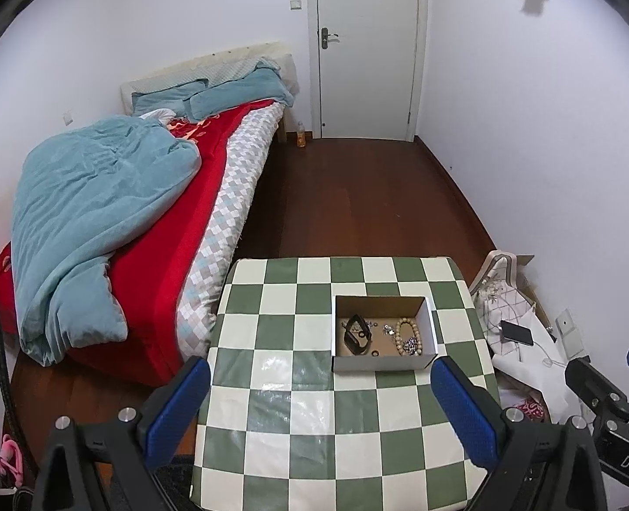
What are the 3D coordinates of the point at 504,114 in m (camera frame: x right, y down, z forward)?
(0.934, -0.737, 0.950)

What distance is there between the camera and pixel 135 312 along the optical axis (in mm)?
490

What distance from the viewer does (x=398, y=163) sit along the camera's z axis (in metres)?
1.956

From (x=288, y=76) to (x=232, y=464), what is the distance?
234.1 centimetres

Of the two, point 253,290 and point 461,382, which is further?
point 253,290

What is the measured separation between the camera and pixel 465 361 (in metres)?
0.444

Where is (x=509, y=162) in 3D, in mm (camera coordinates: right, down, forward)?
(942, -481, 1000)

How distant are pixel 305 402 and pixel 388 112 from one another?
2381 millimetres

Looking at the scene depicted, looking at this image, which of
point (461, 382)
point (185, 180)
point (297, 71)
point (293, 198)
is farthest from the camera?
point (297, 71)

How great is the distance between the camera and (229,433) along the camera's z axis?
0.370m

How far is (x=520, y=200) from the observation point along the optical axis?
0.956 m

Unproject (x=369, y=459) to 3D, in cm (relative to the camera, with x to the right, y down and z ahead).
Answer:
(9.0, 32.9, 33.5)

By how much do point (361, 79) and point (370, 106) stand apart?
0.271 meters

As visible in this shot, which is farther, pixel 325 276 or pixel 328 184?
pixel 328 184

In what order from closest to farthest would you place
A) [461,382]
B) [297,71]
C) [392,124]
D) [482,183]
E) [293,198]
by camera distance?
[461,382]
[482,183]
[293,198]
[297,71]
[392,124]

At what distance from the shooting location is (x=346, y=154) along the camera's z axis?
2064mm

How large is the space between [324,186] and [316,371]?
1.428 meters

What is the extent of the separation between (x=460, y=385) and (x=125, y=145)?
1317mm

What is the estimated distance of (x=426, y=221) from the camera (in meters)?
1.460

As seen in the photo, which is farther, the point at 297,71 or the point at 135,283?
the point at 297,71

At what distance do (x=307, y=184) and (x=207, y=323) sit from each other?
4.433 feet

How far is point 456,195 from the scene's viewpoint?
5.234 feet

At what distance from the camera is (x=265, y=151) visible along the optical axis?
123.0 cm
